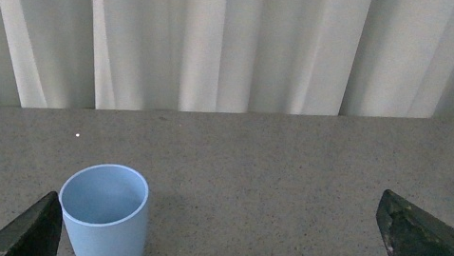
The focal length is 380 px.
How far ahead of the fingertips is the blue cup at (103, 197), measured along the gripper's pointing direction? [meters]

Roughly 0.223 meters ahead of the tips.

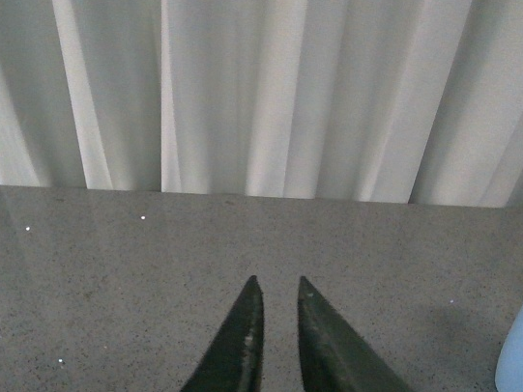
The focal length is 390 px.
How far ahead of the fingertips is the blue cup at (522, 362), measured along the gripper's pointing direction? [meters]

Roughly 0.145 meters ahead of the tips.

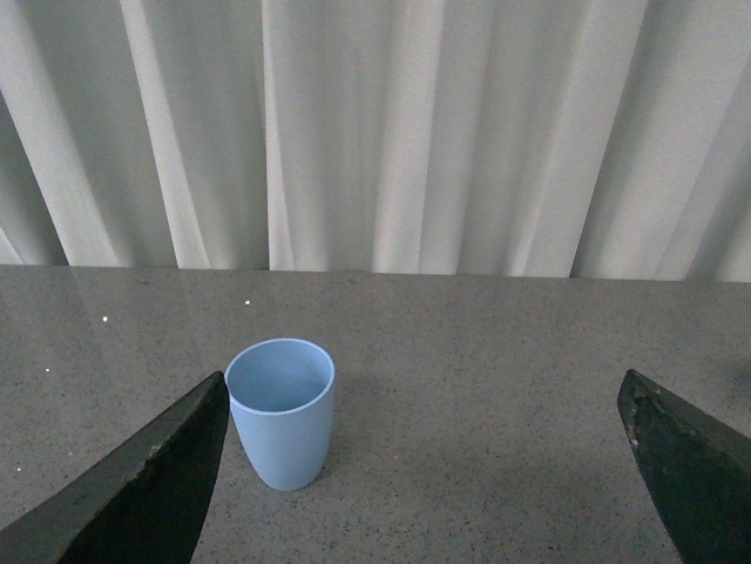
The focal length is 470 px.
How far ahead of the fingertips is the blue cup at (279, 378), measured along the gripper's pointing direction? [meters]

Roughly 0.224 meters ahead of the tips.

